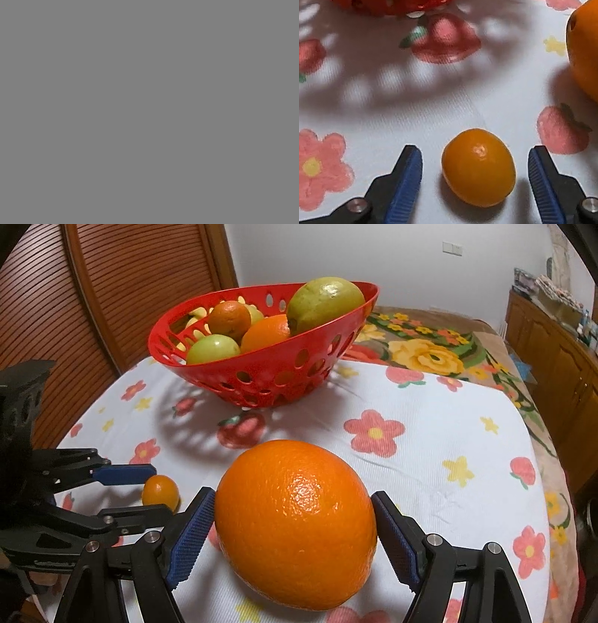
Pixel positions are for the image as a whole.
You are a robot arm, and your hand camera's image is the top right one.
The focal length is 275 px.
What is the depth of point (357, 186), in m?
0.119
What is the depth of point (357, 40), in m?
0.174
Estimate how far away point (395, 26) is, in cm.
18.7
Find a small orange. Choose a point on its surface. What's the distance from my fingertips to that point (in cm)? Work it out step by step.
Where the fingertips would meet: pixel (476, 153), depth ≈ 13.1 cm
Small orange: pixel (479, 166), depth ≈ 10.5 cm
Ahead = object depth - fingertip depth = 10.5 - 13.1 = -2.6 cm
Right of the fingertips ≈ 0.1 cm
Down from the fingertips ≈ -0.1 cm
Straight-line distance = √(ahead² + right² + down²) = √((-2.6)² + 0.1² + (-0.1)²) = 2.6 cm
